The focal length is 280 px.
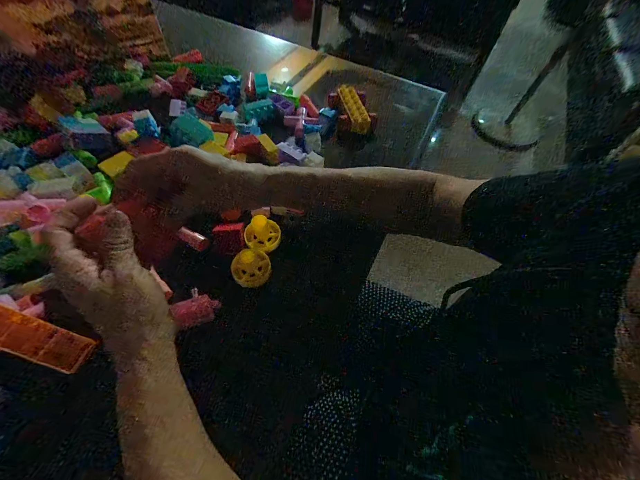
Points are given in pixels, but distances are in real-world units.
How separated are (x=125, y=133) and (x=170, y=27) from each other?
0.278 m

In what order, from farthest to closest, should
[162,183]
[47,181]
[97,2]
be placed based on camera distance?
[97,2], [47,181], [162,183]

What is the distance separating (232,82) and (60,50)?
0.295 m

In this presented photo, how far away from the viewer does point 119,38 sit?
516mm

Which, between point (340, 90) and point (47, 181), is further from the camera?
point (340, 90)

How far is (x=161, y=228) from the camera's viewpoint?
31.2cm

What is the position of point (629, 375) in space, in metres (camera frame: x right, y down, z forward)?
(0.279, 0.122, 0.248)

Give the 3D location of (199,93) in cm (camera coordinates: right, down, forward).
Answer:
(-21.5, -26.0, 48.9)

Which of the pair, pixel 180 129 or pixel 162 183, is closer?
pixel 162 183

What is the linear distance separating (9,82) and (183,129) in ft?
1.077

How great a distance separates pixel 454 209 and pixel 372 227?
0.093 meters

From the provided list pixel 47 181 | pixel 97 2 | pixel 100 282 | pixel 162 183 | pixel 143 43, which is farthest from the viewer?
pixel 143 43

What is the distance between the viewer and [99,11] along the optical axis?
483 millimetres

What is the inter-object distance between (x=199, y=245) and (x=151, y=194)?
0.243 feet

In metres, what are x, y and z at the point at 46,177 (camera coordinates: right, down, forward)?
(-0.354, -0.081, 0.355)

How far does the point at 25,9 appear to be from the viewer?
0.435 meters

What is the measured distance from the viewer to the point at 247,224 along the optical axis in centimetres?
32.7

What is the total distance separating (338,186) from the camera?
0.308m

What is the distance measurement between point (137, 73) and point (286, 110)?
308 mm

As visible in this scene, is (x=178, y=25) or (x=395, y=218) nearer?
(x=395, y=218)

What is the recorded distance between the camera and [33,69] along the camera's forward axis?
0.463 metres

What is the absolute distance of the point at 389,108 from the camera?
1.442ft

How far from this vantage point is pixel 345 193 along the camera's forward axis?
0.314m
